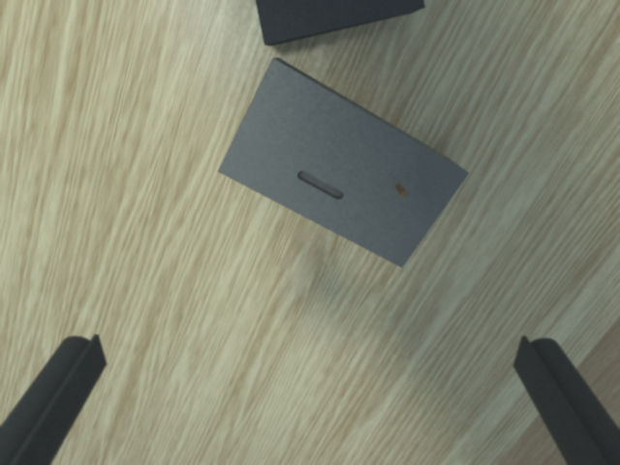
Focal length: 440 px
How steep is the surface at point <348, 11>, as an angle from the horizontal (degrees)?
18
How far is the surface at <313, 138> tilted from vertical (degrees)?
90
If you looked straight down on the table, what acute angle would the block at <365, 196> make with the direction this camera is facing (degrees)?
62
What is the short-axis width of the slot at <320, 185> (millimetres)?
7
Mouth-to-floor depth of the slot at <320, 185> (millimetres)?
9
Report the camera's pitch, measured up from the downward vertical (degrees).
22
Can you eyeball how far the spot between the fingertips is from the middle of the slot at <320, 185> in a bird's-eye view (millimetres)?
21
